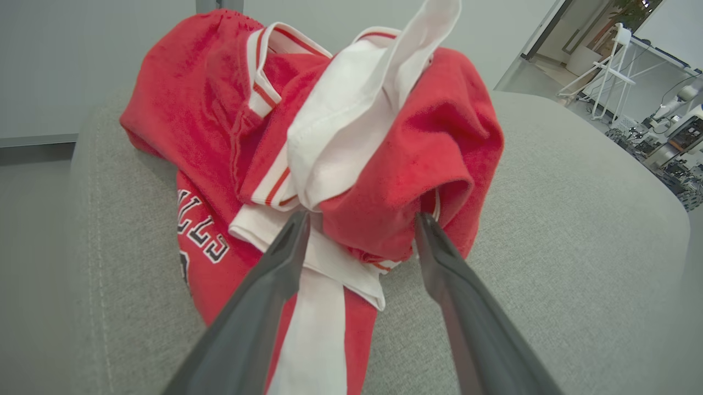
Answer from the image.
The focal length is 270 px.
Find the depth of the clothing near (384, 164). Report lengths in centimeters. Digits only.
10.0
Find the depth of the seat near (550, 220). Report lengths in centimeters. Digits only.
29.4
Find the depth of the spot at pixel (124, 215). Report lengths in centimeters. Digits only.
18.3
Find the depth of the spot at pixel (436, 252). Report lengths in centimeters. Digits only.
8.7
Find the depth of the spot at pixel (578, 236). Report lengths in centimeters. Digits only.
29.4
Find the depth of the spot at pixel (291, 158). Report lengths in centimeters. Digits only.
12.2
